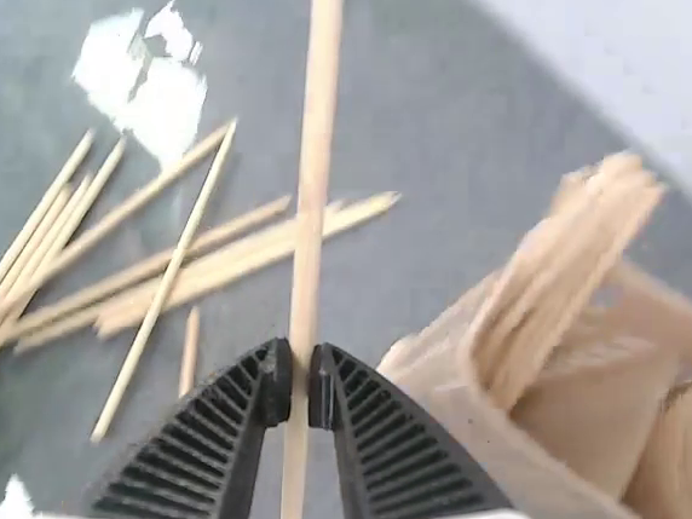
Point 228,483 and point 526,10: which is further from the camera?
point 526,10
Point 652,79 and point 514,220: distance, in cm? A rough figure will do. Leave out the unit.
15
Please tell me the depth of point 63,451 as seen from the camera. Measure in cm. A rough figure will do. Leave out the unit.
27
What's the z-distance of point 363,22 from the camera, in cm? A rough figure will do. Leave out the unit.
41
how far away is point 173,115 from the camera in this shot
Measure in cm. A rough figure will do. Leave out the unit.
35
please estimate depth for point 514,220
Measure in cm. A rough figure will do. Leave out the unit.
38
Compute the depth of point 652,79 in camera coordinates. Measure in cm. A rough figure will do. Leave out the unit.
39
In three-dimensional space, how far apart are point 63,451 and point 526,10, in cm? A rough figure will do. Leave out the unit.
43
